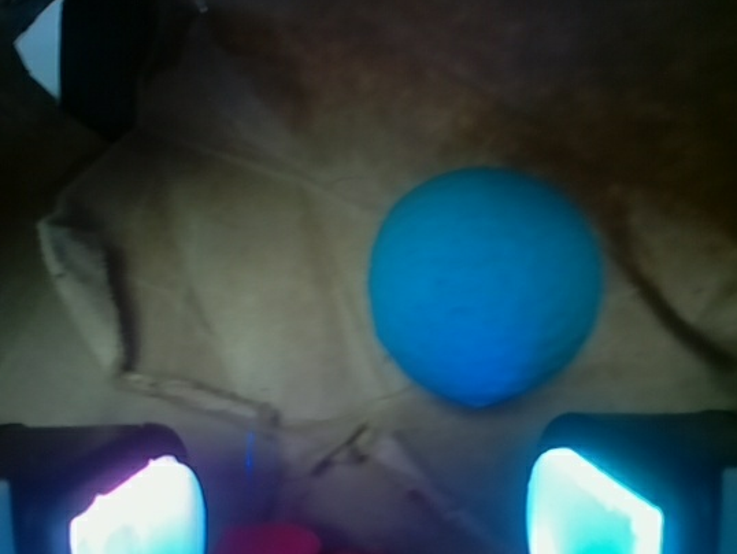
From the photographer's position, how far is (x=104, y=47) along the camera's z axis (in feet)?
0.289

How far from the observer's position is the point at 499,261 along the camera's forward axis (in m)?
0.073

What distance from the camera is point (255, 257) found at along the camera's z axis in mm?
95

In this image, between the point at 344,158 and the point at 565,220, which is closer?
the point at 565,220

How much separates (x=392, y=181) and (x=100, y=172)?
0.062m

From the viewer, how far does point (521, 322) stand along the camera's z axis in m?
0.072

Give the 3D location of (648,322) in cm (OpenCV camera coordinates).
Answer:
(6.2, 1.0, 9.9)

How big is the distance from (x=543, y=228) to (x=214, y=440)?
0.070m

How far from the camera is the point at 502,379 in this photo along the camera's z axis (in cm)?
7.3

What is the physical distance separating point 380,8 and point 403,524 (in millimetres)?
96

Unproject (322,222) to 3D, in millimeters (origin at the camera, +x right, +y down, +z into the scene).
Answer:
(-10, -12, 100)

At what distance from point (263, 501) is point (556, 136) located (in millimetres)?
91

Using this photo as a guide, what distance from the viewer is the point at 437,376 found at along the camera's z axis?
0.076 metres

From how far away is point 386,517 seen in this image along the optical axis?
0.266ft

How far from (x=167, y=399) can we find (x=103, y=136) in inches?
2.42

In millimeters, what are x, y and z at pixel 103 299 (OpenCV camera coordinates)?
(-45, 4, 74)

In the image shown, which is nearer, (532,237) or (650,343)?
(532,237)

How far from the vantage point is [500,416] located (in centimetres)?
9.0

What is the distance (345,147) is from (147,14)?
0.157ft

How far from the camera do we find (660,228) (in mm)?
92
